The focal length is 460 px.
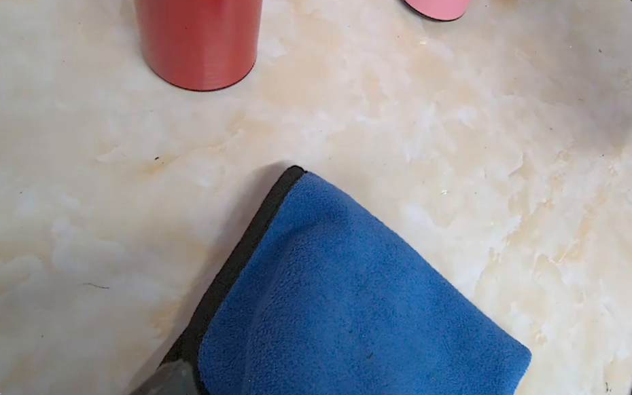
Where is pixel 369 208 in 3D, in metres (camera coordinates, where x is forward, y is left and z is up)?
(0.274, -0.034, -0.005)

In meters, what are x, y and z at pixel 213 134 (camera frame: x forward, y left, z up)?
(0.276, 0.056, 0.035)

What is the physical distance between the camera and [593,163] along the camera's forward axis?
1.051ft

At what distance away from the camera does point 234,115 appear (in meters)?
0.282

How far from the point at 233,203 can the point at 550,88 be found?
0.265m

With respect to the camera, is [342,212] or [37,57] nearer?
[342,212]

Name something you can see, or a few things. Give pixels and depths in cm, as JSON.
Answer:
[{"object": "folded blue cloth", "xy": [350, 341], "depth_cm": 21.2}]

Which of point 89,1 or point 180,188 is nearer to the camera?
point 180,188

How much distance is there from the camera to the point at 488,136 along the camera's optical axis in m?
0.312

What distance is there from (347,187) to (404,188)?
36mm

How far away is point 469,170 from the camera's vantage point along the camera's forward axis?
298 millimetres

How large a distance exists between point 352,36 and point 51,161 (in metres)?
0.191

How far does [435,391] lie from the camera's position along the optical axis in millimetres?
214

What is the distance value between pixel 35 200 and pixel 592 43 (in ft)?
1.421

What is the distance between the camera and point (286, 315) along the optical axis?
0.205m

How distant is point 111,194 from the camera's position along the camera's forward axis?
25.4cm

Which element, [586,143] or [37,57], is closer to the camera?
[37,57]

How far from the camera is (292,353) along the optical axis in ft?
0.645
